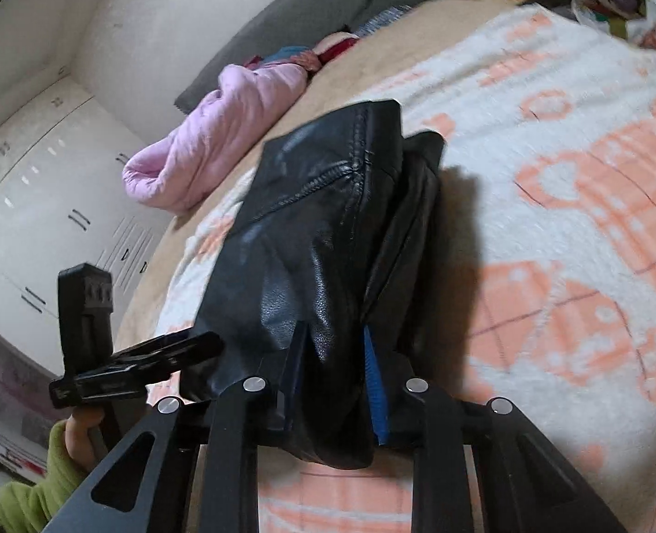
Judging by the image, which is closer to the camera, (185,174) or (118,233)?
(185,174)

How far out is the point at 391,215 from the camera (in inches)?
6.19

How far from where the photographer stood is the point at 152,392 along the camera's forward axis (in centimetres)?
41.0

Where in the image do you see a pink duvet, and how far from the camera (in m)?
(217,138), 0.923 m

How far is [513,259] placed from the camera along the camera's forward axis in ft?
0.50

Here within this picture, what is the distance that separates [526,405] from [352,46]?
164.3cm

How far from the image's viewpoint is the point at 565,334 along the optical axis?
0.11 meters

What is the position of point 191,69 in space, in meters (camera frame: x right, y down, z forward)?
(-1.149, -1.631, 1.739)

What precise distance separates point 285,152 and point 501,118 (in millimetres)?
223

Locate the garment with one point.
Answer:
(318, 244)

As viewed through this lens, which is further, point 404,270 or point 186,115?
point 186,115

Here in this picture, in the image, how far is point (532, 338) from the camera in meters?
0.12

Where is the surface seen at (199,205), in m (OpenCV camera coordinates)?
(-0.545, -0.257, 1.099)

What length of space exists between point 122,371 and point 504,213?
28.6 cm

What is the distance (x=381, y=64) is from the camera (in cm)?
63.1

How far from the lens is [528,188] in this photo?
168 millimetres

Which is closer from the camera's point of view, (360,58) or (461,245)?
(461,245)

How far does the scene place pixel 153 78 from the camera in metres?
1.78
